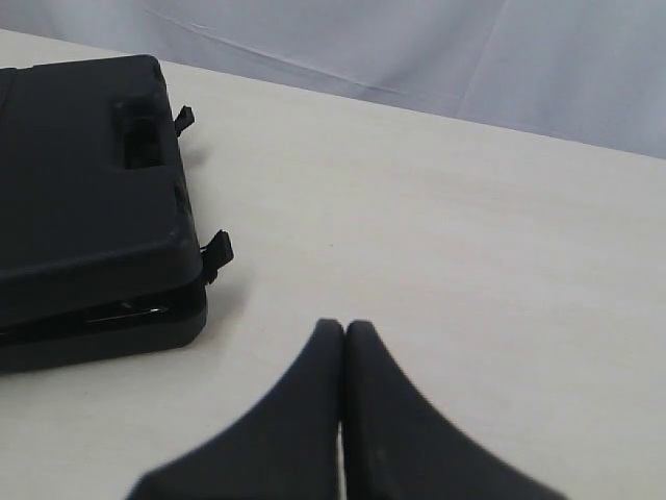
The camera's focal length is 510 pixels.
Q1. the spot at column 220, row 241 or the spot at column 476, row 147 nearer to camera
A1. the spot at column 220, row 241

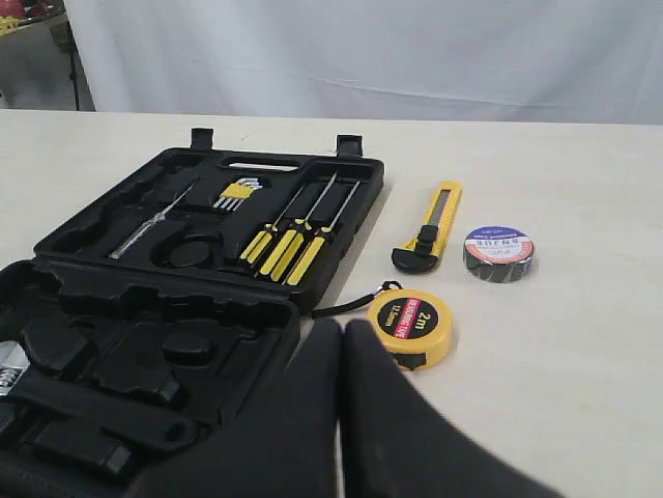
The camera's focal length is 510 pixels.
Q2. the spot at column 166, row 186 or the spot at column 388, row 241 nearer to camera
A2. the spot at column 388, row 241

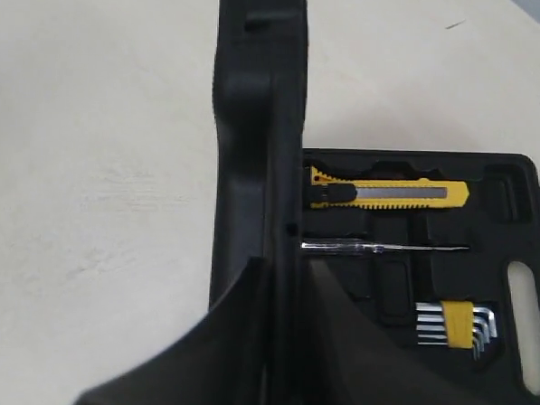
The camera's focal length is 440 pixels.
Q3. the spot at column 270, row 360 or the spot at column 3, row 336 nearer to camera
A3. the spot at column 270, row 360

